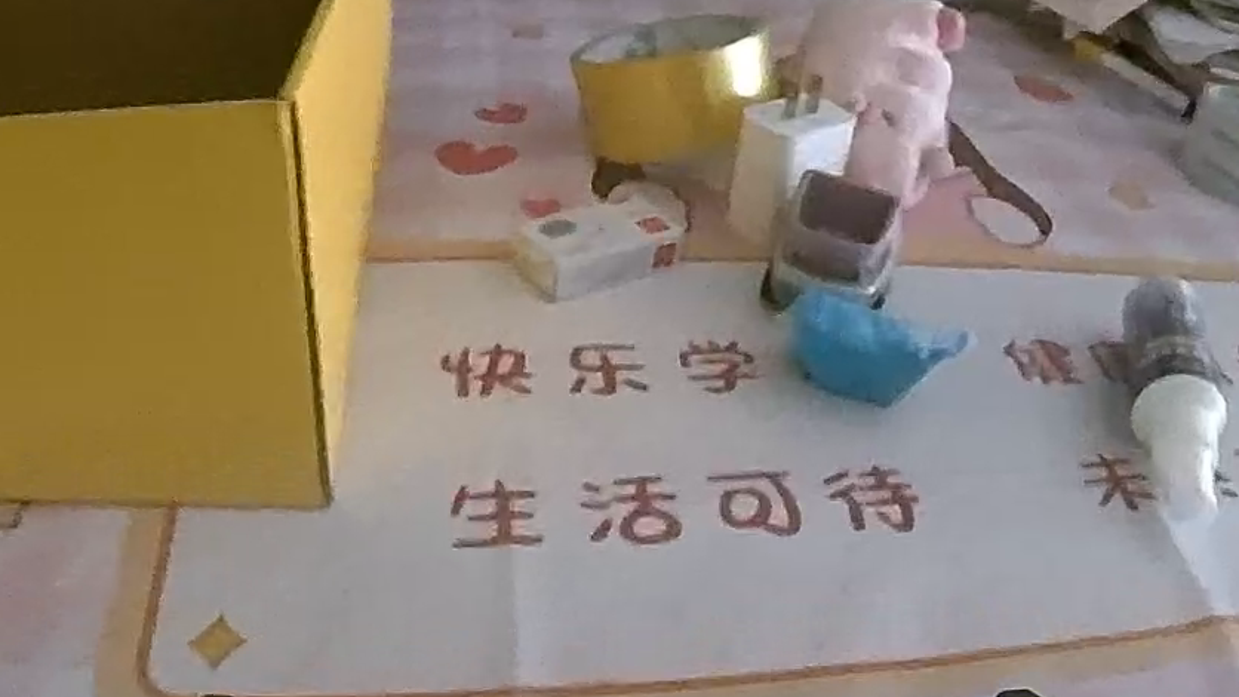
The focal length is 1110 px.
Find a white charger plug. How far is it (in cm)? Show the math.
Position in the image: (789, 162)
Edge pixels: (764, 247), (804, 98)
Size in the image = √((804 - 764)² + (247 - 98)²) = 154 px
Actual size ≈ 5.9 cm
Distance from the camera = focal length · actual size / size in the image = 1110 · 5.9 / 154 = 42.5 cm
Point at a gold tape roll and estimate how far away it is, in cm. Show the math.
Position in the image: (675, 86)
Edge pixels: (580, 114), (773, 75)
Size in the image = √((773 - 580)² + (114 - 75)²) = 197 px
Actual size ≈ 8.0 cm
Distance from the camera = focal length · actual size / size in the image = 1110 · 8.0 / 197 = 45.1 cm
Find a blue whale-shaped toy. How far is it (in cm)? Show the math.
Position in the image: (869, 352)
Edge pixels: (788, 324), (930, 375)
Size in the image = √((930 - 788)² + (375 - 324)²) = 151 px
Actual size ≈ 4.7 cm
Distance from the camera = focal length · actual size / size in the image = 1110 · 4.7 / 151 = 34.5 cm
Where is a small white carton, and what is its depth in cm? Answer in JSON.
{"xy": [603, 245], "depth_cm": 38.1}
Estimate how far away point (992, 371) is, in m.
0.373
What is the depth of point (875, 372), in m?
0.338
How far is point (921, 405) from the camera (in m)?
0.354
